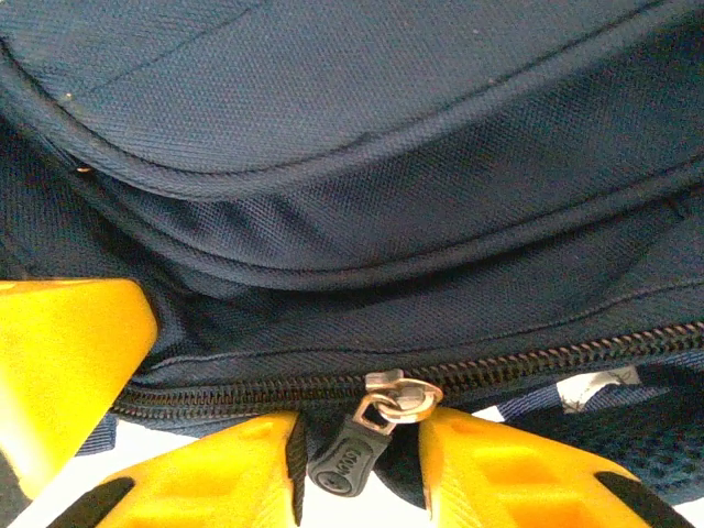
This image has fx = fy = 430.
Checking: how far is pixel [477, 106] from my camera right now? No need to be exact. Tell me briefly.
About 3 inches.
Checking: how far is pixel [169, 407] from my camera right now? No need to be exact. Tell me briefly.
About 4 inches.
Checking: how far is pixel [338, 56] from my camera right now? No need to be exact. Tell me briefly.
About 3 inches.
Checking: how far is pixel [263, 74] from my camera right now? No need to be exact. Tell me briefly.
About 3 inches.
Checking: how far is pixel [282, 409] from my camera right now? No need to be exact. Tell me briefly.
About 4 inches.
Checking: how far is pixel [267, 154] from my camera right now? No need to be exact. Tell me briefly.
About 3 inches.
